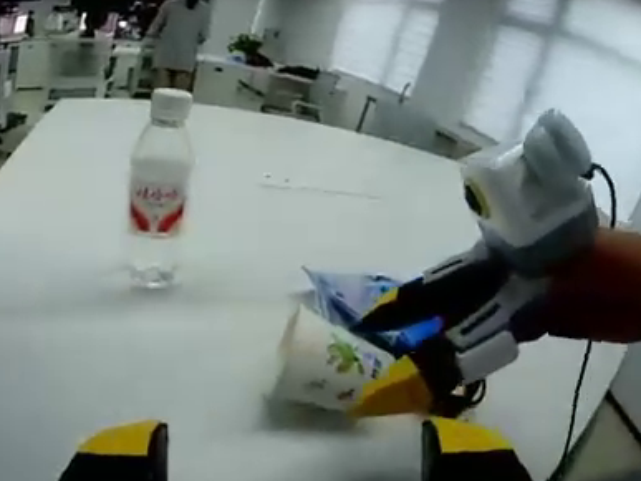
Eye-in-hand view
[request] I'd like to know which is nearer the camera: the surface at (85, 151) or the surface at (441, 403). Reply in plain English.
[reply] Of the surface at (441, 403) and the surface at (85, 151), the one nearer the lens is the surface at (441, 403).
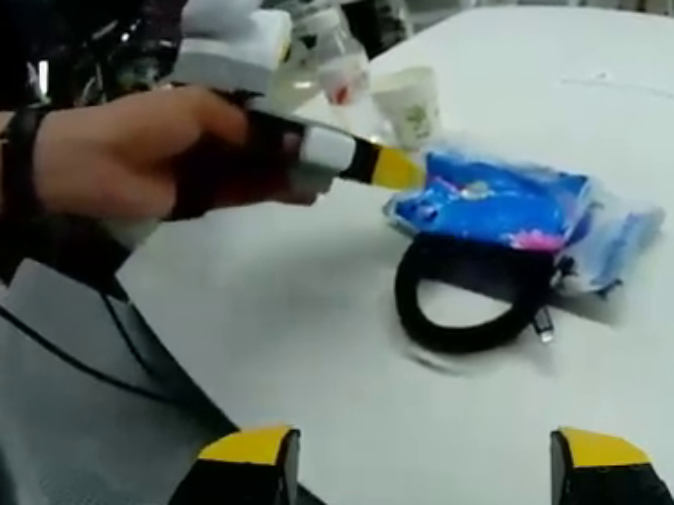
[request] I'd like to know which is nearer the camera: the surface at (184, 60) or the surface at (396, 60). Reply in plain English.
[reply] Of the surface at (396, 60) and the surface at (184, 60), the one nearer the lens is the surface at (184, 60).
